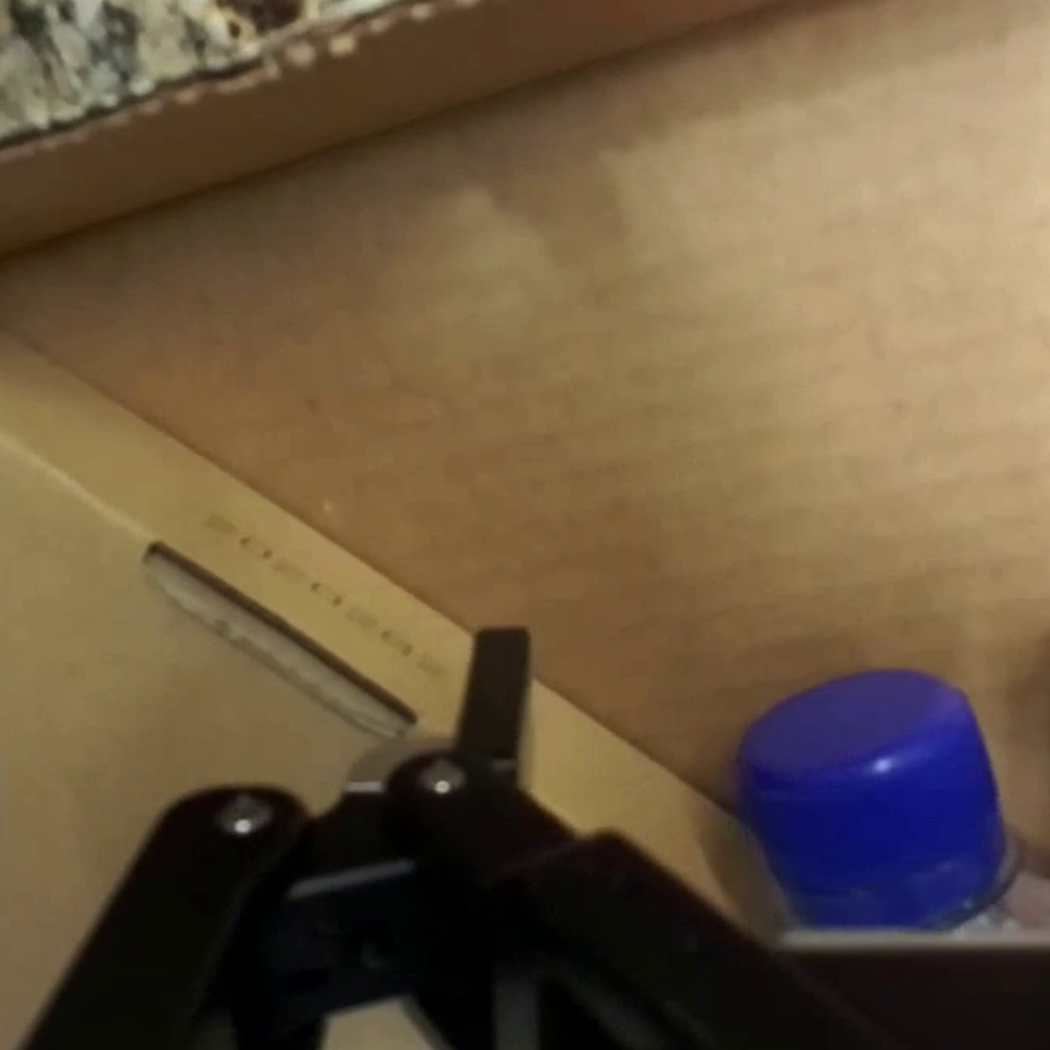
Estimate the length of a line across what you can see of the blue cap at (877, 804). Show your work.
Real span ≈ 3.3 cm
Edges: (754, 835), (992, 777)
Span in the image = √((992 - 754)² + (835 - 777)²) = 245 px
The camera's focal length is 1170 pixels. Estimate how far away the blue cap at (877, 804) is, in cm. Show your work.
Depth = focal length · real span / span in the image = 1170 · 3.3 / 245 = 15.8 cm
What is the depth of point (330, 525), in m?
0.188
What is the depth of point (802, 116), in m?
0.153
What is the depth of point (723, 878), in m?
0.171
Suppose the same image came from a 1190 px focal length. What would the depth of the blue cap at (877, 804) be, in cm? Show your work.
Depth = focal length · real span / span in the image = 1190 · 3.3 / 245 = 16.0 cm
